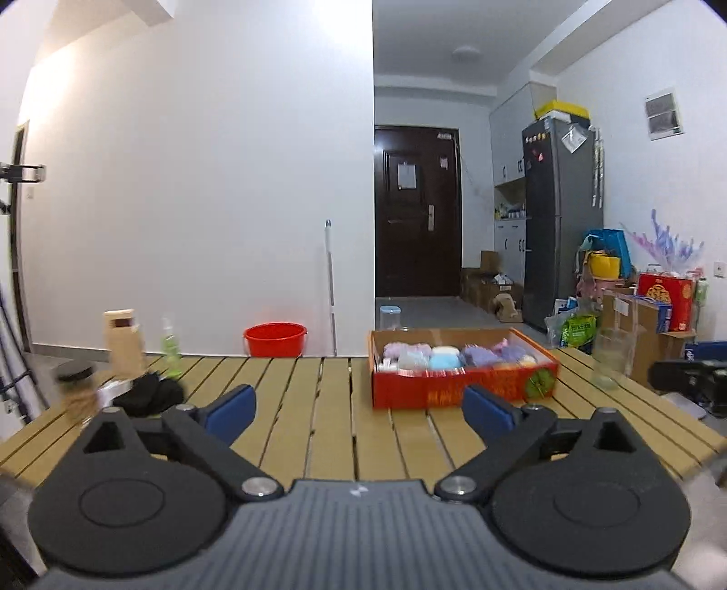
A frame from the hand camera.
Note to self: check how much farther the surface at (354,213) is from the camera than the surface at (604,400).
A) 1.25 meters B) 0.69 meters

A) 1.25 meters

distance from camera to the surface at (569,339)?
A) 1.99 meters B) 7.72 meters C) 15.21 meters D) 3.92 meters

A) 1.99 meters

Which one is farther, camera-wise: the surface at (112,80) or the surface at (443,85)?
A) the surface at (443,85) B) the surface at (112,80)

A) the surface at (443,85)

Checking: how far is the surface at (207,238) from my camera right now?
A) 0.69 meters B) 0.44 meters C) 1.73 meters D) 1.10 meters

C) 1.73 meters

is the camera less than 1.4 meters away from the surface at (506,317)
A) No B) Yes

A) No

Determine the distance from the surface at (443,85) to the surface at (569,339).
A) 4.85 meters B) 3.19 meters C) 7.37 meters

B) 3.19 meters

